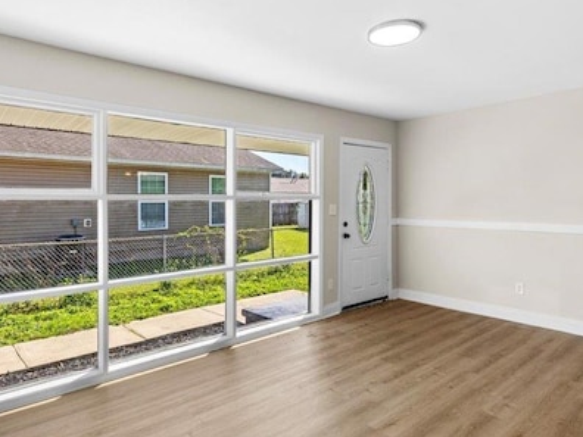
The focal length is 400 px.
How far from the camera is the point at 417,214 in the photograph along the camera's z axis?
5.58 metres

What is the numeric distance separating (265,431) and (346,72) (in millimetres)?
2879

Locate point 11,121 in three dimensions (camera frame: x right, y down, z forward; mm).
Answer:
(-1991, -689, 2697)

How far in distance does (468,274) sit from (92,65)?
4672 millimetres

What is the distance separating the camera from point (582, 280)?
4241 millimetres

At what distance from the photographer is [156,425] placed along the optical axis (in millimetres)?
2442

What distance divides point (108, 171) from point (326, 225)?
8.38 ft

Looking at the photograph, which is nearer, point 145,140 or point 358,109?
point 145,140

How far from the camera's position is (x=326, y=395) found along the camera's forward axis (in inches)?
113

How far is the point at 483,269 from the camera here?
4.93 metres

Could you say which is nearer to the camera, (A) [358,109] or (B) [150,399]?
(B) [150,399]

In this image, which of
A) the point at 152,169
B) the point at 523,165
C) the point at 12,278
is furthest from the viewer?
the point at 523,165

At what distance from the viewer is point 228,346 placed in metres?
3.81

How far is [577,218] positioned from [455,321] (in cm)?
165

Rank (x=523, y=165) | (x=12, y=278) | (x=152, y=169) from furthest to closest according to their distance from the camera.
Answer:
1. (x=523, y=165)
2. (x=152, y=169)
3. (x=12, y=278)

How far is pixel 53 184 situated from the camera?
2821 mm

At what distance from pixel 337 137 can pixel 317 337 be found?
2.37 m

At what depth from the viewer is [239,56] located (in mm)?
3070

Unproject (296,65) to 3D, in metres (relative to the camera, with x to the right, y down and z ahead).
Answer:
(0.04, -1.28, 3.31)

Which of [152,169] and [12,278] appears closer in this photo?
[12,278]

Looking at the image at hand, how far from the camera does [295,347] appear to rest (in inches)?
149

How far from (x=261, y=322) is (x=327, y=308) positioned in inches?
35.2

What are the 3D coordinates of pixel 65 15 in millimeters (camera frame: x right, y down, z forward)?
(-1379, -1237, 2322)
